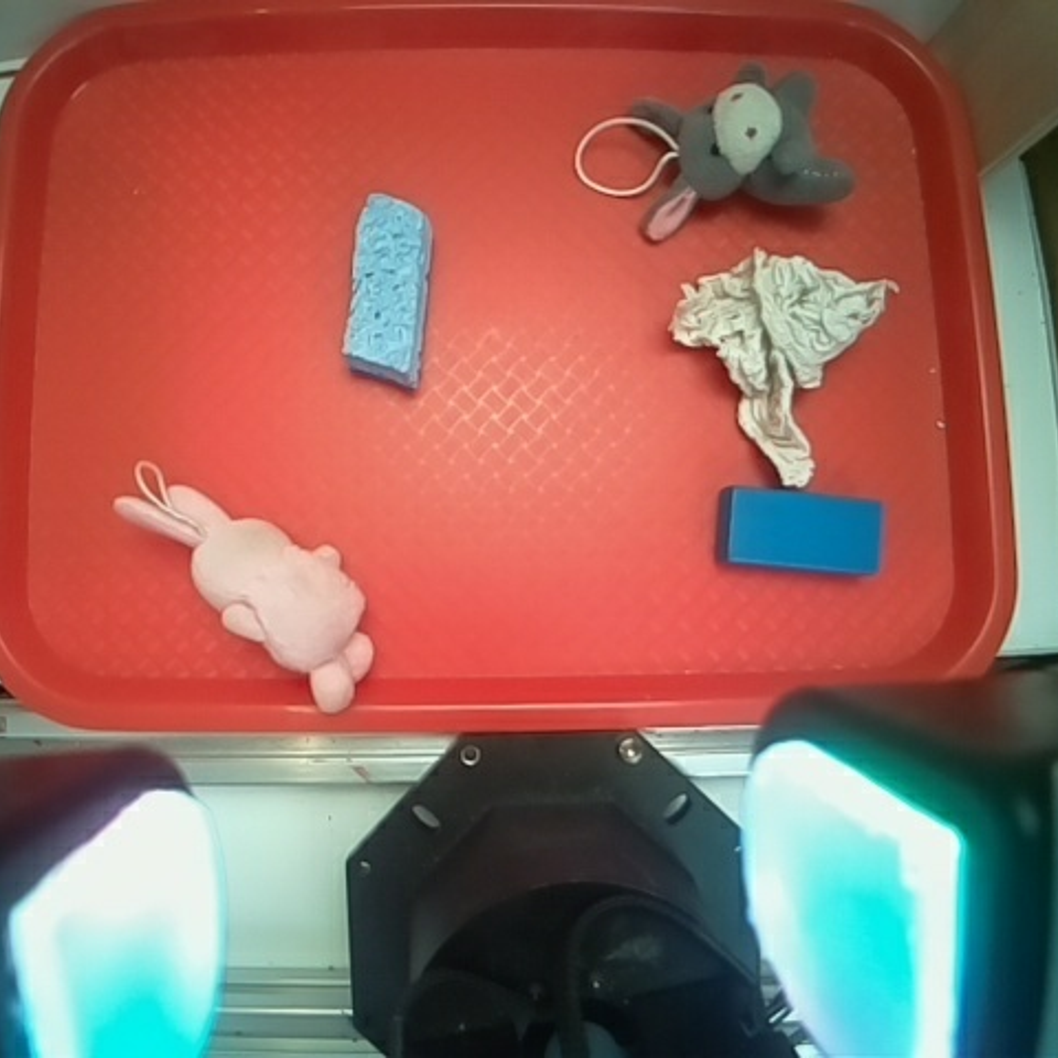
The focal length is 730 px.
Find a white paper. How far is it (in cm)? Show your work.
Pixel: (772, 333)
Edges: (674, 309), (821, 376)
Size in the image = sqrt((821 - 674)^2 + (376 - 309)^2) = 162 px
Actual size ≈ 6.2 cm
Depth = focal length * actual size / size in the image = 730 * 6.2 / 162 = 27.9 cm
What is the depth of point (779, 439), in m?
0.284
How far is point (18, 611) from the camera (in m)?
0.278
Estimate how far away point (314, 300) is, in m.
0.293
